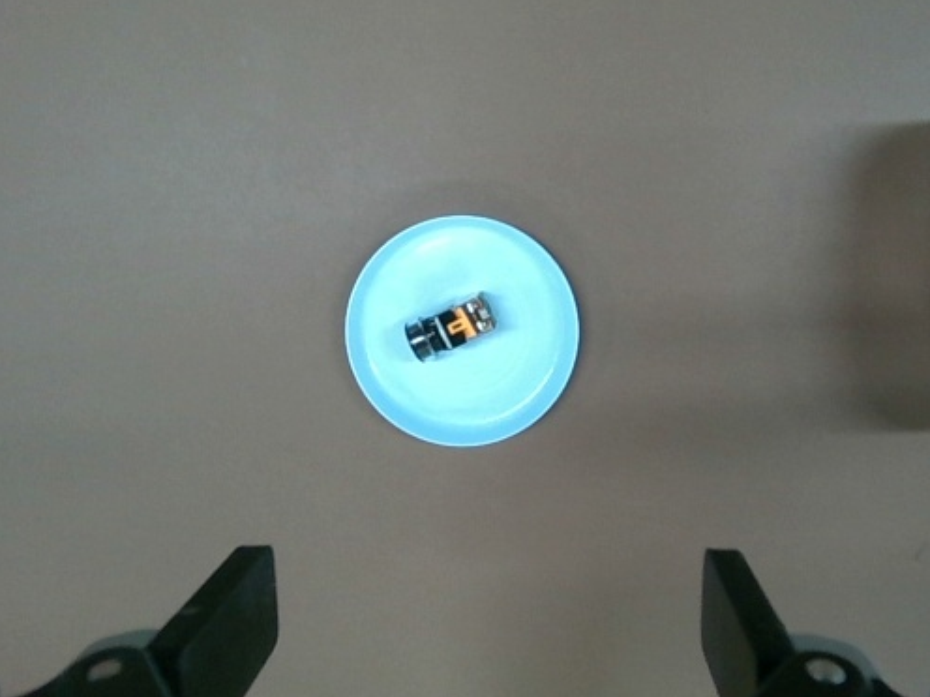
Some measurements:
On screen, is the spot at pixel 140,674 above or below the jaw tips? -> Below.
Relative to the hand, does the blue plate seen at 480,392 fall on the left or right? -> Left.
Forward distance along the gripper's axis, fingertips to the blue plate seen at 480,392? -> Roughly 17.1in.
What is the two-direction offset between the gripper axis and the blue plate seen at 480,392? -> 1.4in left, then 1.6in down.
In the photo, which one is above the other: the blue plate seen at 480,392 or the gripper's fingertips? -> The blue plate seen at 480,392.
